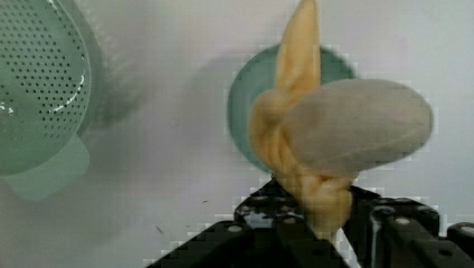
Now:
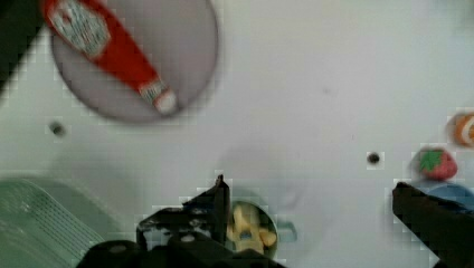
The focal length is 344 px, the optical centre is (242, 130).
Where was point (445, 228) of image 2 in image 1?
on the gripper
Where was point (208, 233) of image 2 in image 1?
on the gripper
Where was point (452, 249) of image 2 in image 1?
on the gripper
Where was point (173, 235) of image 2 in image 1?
on the gripper
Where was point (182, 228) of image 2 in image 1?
on the gripper
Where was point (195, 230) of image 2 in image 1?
on the gripper
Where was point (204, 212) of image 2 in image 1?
on the gripper
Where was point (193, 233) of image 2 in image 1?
on the gripper
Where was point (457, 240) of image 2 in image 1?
on the gripper
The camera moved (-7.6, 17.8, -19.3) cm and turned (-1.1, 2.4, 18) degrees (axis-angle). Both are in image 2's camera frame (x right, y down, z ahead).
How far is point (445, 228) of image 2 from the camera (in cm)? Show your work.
Match in image 1: it moves with the camera, so can't triangulate
Depth by eye ≈ 12.9 cm
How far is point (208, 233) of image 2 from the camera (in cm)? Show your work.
Match in image 1: it moves with the camera, so can't triangulate
Depth by eye ≈ 11.0 cm
